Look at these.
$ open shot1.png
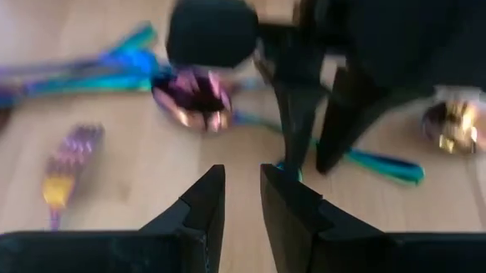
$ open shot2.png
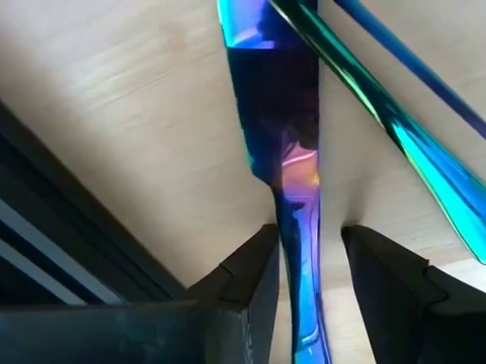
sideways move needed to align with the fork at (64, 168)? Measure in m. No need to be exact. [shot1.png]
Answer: Left 0.13 m
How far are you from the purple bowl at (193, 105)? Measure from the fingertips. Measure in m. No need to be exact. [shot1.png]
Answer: 0.11 m
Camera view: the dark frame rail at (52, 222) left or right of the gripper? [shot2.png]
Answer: Left
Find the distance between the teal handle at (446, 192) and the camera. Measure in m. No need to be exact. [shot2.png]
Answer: 0.09 m
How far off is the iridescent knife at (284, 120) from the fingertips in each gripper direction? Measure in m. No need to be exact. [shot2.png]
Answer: Left 0.01 m; up 0.04 m; back 0.02 m
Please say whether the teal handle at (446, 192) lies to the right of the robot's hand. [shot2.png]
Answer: Yes
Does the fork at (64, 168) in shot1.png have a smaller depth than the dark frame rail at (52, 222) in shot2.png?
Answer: No
